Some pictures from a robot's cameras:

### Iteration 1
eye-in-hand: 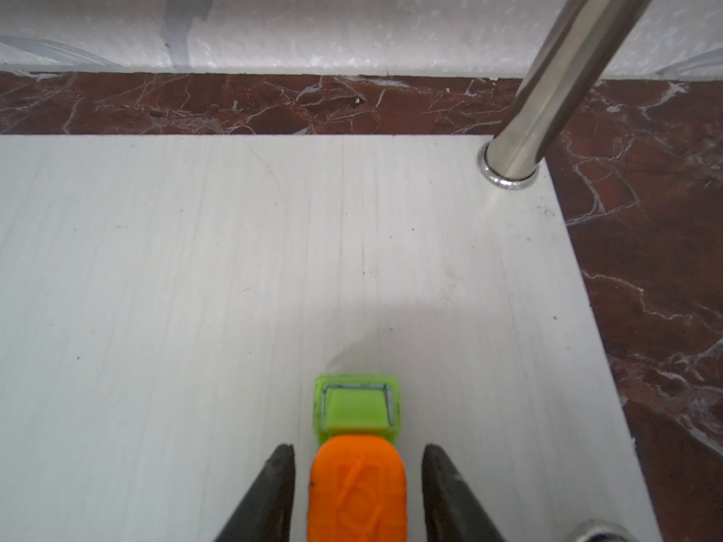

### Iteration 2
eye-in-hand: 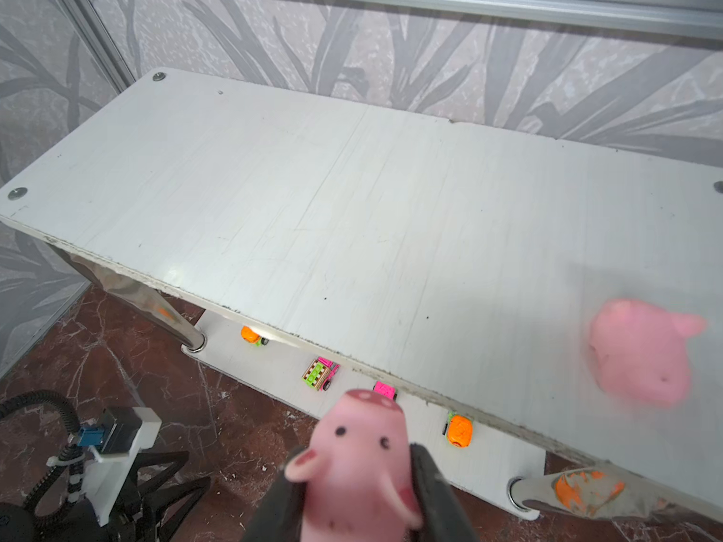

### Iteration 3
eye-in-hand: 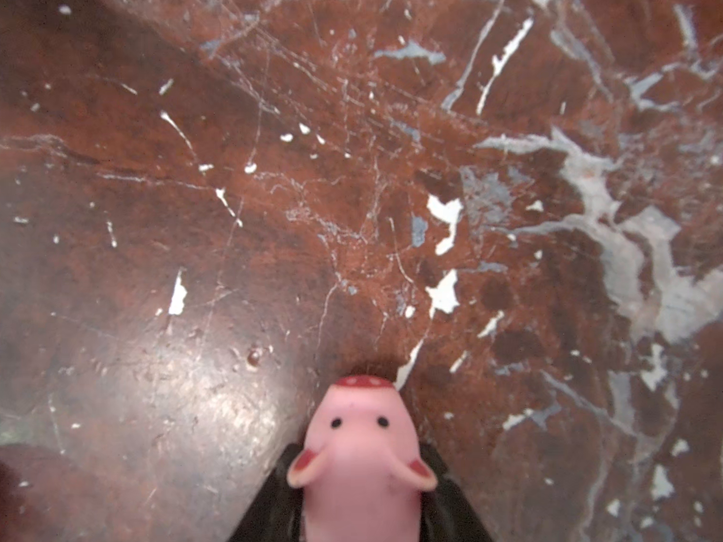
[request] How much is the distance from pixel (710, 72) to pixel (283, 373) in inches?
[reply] 6.2 inches.
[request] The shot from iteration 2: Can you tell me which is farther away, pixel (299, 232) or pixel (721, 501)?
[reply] Pixel (299, 232).
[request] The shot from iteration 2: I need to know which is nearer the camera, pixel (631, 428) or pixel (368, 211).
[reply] Pixel (631, 428).
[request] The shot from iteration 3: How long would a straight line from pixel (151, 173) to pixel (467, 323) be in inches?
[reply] 4.3 inches.
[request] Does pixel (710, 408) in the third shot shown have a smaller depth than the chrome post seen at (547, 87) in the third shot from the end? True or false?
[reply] True.
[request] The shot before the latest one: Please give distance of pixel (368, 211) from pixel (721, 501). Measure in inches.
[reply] 7.8 inches.
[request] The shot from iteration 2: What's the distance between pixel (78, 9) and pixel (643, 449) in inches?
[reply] 33.9 inches.
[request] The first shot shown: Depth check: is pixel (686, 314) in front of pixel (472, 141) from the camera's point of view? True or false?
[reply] False.
